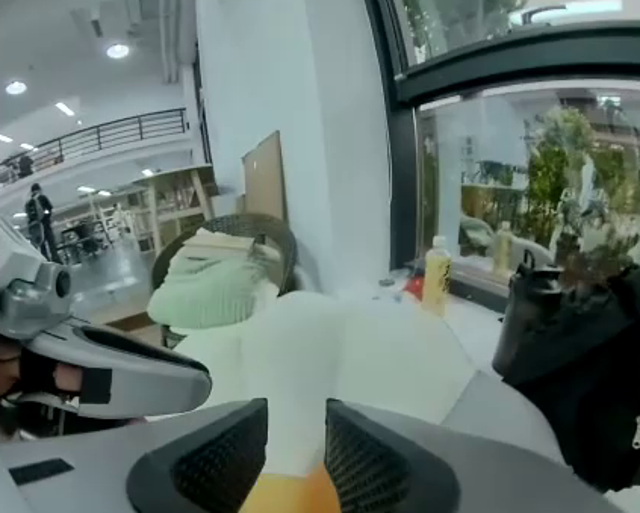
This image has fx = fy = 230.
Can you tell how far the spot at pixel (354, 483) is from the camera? 0.070 metres.
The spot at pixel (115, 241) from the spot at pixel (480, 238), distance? 4.589 metres.
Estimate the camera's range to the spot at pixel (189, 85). 4.561 metres.
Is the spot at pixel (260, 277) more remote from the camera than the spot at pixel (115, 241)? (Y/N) N.
